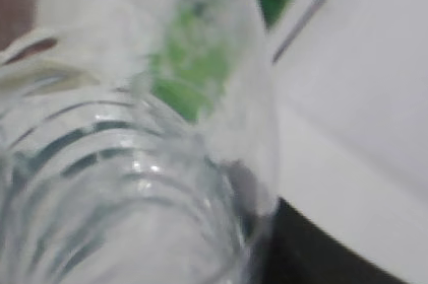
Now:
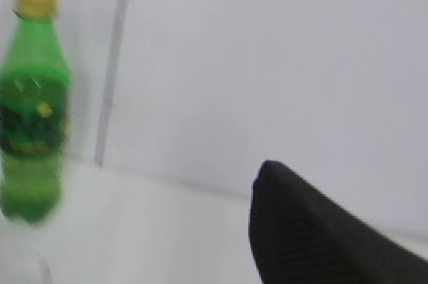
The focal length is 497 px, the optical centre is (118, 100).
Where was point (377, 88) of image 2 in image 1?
out of view
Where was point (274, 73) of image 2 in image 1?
out of view
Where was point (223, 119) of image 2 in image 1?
out of view
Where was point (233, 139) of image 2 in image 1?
out of view
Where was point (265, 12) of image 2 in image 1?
out of view
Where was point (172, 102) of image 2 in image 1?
[410, 64]
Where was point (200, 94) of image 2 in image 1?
out of view
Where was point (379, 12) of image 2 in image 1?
out of view
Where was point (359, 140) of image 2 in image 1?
out of view
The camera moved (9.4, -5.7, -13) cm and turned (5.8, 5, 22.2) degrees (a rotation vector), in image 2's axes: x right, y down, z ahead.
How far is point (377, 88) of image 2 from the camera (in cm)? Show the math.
Match in image 1: out of view, so can't triangulate
Estimated depth: about 42.1 cm
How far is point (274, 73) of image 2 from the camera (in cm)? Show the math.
Match in image 1: out of view, so can't triangulate
Estimated depth: about 43.3 cm
